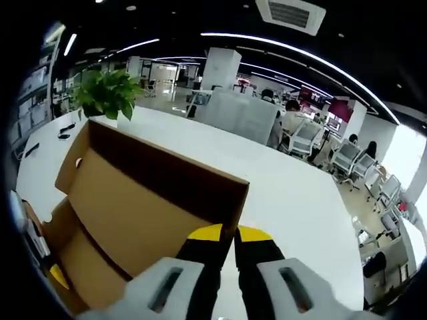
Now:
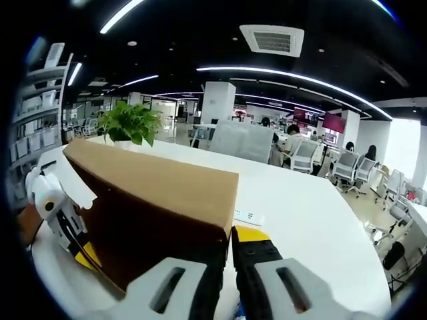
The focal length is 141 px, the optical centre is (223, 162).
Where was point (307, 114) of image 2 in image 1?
[314, 94]
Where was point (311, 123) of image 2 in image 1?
[316, 104]
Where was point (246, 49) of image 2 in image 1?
[257, 17]
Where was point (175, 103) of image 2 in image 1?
[176, 67]
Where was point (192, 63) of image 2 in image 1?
[196, 28]
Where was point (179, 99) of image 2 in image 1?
[180, 63]
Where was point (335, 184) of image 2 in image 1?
[332, 173]
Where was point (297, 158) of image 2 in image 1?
[297, 139]
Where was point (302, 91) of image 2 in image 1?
[312, 71]
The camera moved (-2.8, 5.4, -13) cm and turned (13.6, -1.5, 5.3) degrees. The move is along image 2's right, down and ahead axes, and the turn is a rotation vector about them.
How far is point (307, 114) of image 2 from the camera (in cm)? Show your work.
In image 1: (314, 94)
Lens distortion: too large to triangulate
Estimated depth: about 266.1 cm
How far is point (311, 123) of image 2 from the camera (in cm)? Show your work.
In image 1: (316, 104)
Lens distortion: too large to triangulate
Estimated depth: about 264.4 cm
